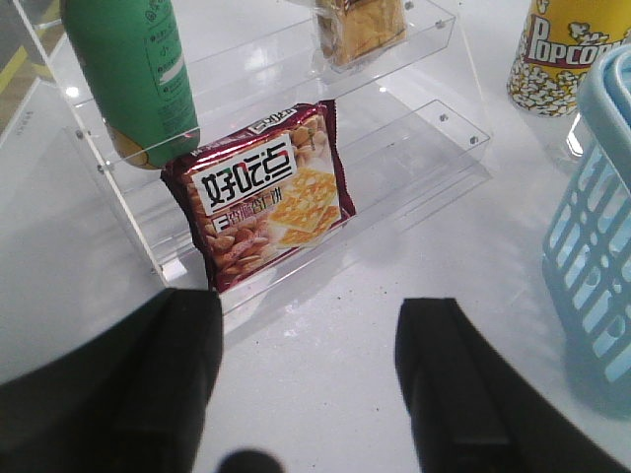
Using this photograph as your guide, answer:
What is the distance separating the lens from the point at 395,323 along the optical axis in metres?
0.395

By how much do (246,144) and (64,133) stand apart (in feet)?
0.971

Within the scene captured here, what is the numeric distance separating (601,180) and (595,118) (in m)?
0.051

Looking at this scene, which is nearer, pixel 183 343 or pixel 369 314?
pixel 183 343

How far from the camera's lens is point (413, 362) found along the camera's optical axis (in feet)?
0.317

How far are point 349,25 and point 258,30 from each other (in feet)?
0.962

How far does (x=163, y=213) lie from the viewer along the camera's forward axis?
1.532ft

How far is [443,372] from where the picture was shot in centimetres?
8.6

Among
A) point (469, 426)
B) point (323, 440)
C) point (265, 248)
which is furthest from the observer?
point (265, 248)

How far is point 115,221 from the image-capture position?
0.460 m

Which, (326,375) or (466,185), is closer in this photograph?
(326,375)

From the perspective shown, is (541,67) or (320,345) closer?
(320,345)

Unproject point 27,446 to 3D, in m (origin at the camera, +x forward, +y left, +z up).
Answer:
(0.061, 0.036, -0.029)

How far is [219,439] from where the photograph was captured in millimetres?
340

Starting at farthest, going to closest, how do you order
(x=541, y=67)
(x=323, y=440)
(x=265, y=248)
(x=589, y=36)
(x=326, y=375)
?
(x=541, y=67) > (x=589, y=36) > (x=265, y=248) > (x=326, y=375) > (x=323, y=440)

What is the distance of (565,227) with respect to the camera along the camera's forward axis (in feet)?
1.258

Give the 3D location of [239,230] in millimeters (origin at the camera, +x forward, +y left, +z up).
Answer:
(367, 59, -12)

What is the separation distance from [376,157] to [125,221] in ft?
0.852

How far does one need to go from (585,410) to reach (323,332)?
7.82 inches

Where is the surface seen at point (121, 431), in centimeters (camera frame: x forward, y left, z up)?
(7.4, 2.9, -3.3)

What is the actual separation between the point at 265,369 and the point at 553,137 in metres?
0.397

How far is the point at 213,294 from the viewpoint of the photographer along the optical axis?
4.43 inches

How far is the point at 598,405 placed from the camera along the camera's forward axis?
0.356m
